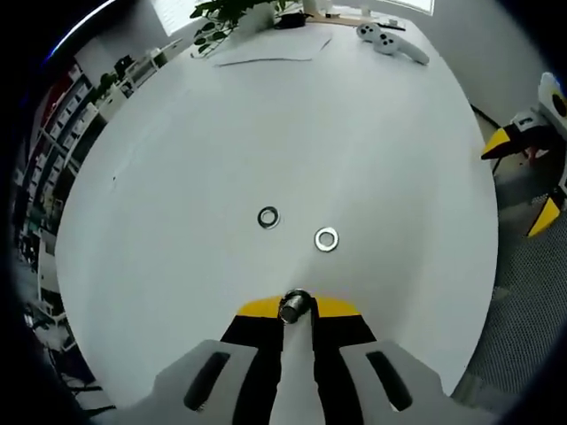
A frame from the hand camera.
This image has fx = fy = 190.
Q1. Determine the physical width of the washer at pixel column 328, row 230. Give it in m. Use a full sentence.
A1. To fit around the washer at pixel column 328, row 230, the fingers should spread 0.018 m.

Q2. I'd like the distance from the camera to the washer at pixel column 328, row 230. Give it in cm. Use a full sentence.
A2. The washer at pixel column 328, row 230 lies at roughly 14.9 cm from the camera.

